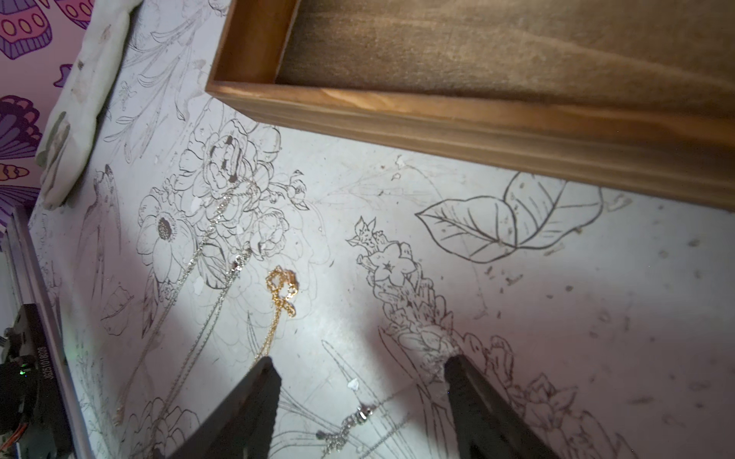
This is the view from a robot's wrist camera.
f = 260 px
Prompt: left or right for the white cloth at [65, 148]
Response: left

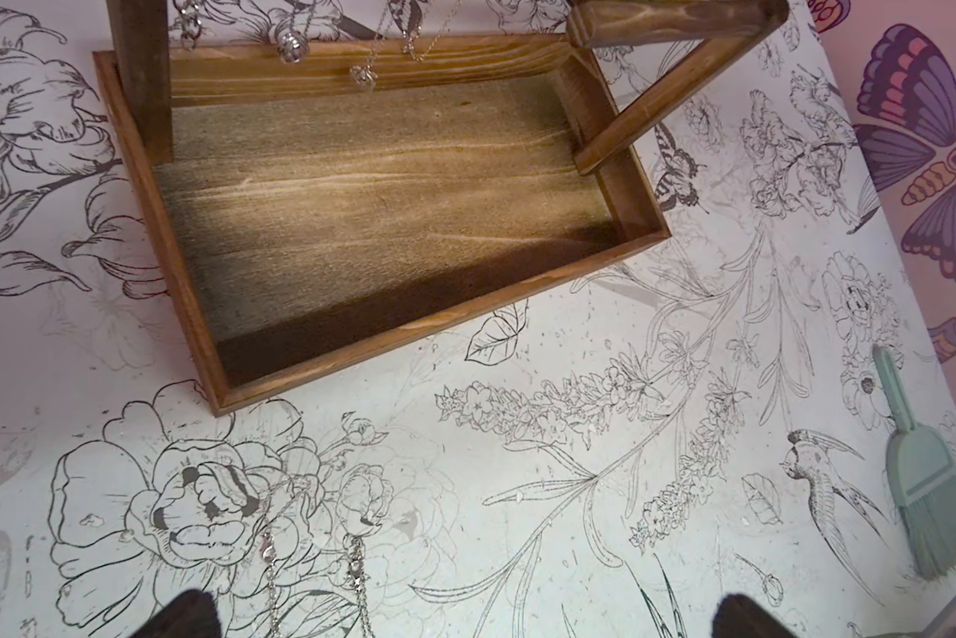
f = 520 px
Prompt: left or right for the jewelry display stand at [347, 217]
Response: left

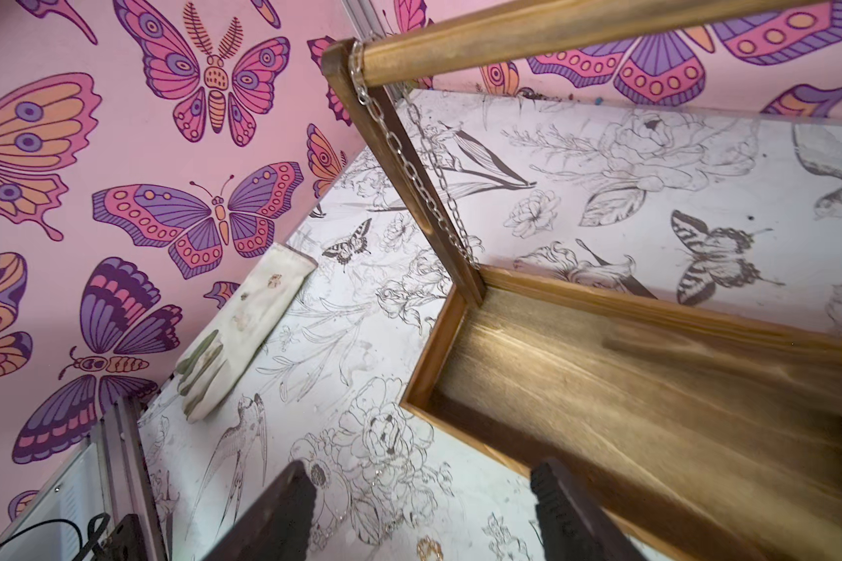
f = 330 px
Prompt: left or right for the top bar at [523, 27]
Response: right

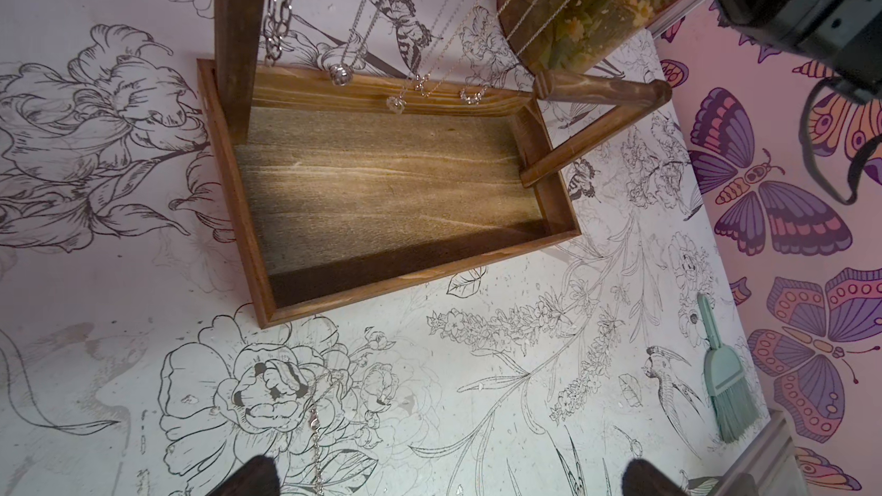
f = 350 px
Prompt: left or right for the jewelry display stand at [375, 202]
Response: left

